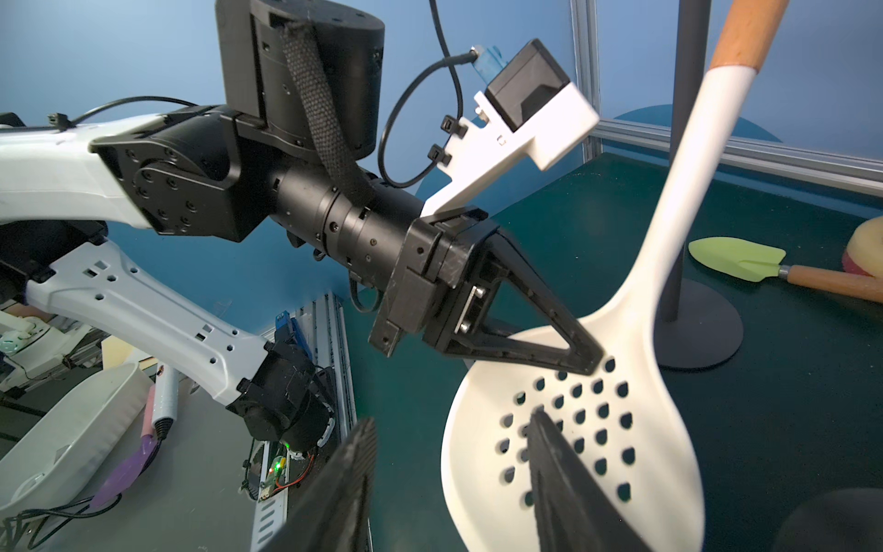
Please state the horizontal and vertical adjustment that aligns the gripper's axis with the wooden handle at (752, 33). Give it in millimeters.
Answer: right 119, then up 108
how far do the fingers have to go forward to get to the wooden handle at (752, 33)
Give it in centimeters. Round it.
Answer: 9
